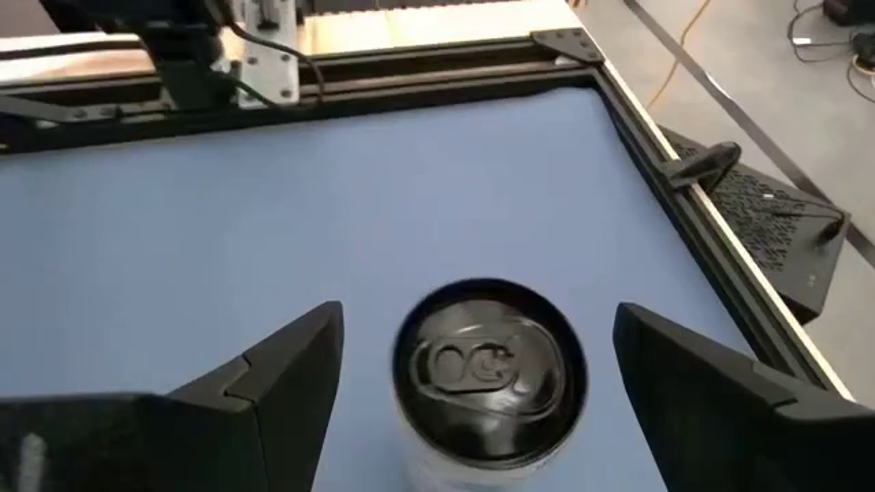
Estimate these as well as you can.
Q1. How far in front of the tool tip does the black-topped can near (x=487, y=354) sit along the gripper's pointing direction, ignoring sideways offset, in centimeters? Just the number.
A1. 1.6

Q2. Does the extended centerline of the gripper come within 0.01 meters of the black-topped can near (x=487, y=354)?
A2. nope

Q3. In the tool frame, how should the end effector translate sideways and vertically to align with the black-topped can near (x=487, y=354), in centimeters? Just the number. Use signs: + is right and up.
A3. [0.3, -2.1]

